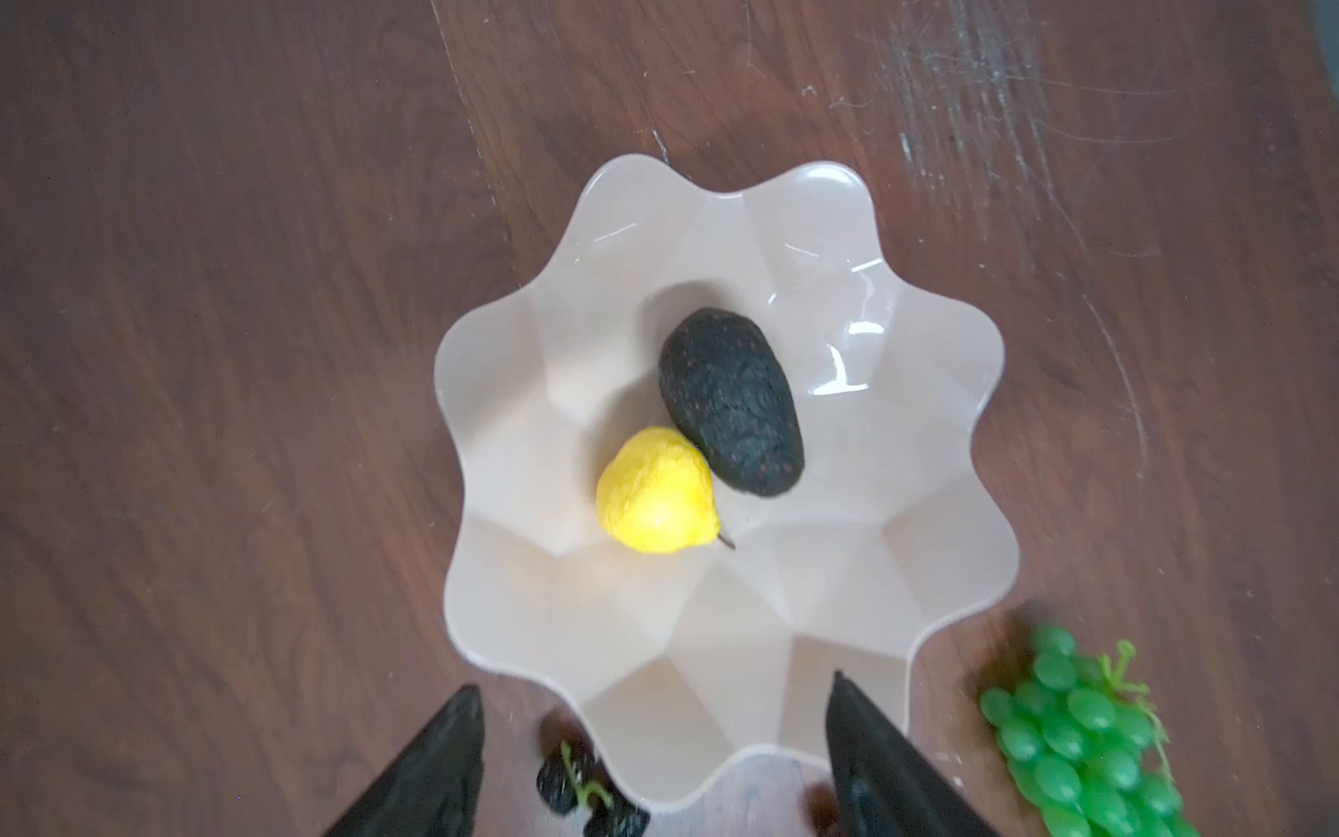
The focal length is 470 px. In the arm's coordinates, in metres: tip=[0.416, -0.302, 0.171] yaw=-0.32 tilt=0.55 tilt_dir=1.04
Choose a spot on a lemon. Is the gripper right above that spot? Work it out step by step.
Lemon: pixel (656, 492)
Where the gripper would land: (616, 566)
Offset right in the image ≈ 0.015 m
Offset up in the image ≈ 0.035 m
Image right, in the arm's axes = (cos(yaw), sin(yaw)) = (cos(-0.32), sin(-0.32)) = (0.949, -0.315)
Image up, in the arm's axes = (-sin(yaw), cos(yaw)) = (0.315, 0.949)
Move = offset right × image right + offset up × image up = 0.015 × (0.949, -0.315) + 0.035 × (0.315, 0.949) = (0.025, 0.028) m
Goal = tip + move = (0.416, -0.302) + (0.025, 0.028) = (0.441, -0.274) m
Length of the move = √(0.025² + 0.028²) = 0.038 m
Lined up (within 0.02 m)? 0.038 ≥ 0.02, so no
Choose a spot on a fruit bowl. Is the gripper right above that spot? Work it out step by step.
Fruit bowl: pixel (905, 448)
Where the gripper would land: (616, 566)
Offset right in the image ≈ 0.150 m
Offset up in the image ≈ 0.054 m
Image right, in the arm's axes = (cos(yaw), sin(yaw)) = (cos(-0.32), sin(-0.32)) = (0.949, -0.315)
Image up, in the arm's axes = (-sin(yaw), cos(yaw)) = (0.315, 0.949)
Move = offset right × image right + offset up × image up = 0.150 × (0.949, -0.315) + 0.054 × (0.315, 0.949) = (0.159, 0.004) m
Goal = tip + move = (0.416, -0.302) + (0.159, 0.004) = (0.575, -0.298) m
Length of the move = √(0.159² + 0.004²) = 0.159 m
Lined up (within 0.02 m)? 0.159 ≥ 0.02, so no
